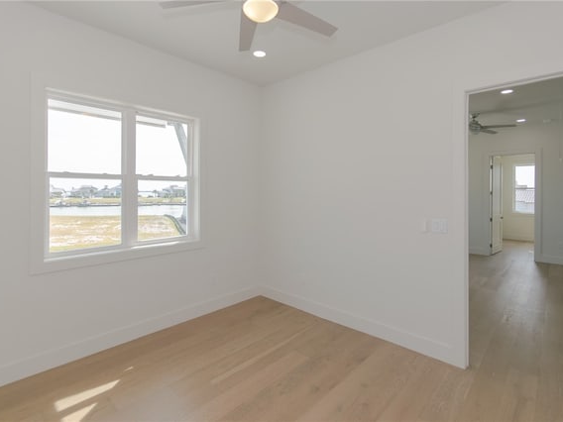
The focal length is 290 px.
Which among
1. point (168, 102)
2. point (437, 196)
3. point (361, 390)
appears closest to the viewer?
point (361, 390)

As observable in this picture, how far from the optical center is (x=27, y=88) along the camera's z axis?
7.57 ft

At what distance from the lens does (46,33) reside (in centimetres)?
239

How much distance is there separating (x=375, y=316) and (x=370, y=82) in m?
2.48

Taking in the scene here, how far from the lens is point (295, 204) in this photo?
12.7 feet

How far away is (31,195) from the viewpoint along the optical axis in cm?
234

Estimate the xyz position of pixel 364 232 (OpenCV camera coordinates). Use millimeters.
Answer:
(900, 232, 3218)

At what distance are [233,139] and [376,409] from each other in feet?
10.7

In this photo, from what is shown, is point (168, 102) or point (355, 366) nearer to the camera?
point (355, 366)

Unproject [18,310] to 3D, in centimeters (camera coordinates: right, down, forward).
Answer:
(-212, 80, 229)

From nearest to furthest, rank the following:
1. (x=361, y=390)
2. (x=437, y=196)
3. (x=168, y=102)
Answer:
(x=361, y=390), (x=437, y=196), (x=168, y=102)

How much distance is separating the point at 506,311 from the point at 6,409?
16.4 feet

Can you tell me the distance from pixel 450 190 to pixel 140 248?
3.05 meters

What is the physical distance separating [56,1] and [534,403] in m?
4.68

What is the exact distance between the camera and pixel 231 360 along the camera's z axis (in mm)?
2617

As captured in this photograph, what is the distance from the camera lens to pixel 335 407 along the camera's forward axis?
2054mm

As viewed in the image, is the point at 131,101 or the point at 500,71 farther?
the point at 131,101

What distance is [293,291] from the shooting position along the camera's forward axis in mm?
3916

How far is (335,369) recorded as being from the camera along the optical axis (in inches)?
98.7

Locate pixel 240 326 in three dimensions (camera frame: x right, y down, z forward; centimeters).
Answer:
(-47, 130, 329)

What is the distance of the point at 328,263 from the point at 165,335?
1981mm

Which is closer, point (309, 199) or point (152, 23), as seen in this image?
point (152, 23)

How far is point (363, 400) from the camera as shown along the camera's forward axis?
2.13 metres
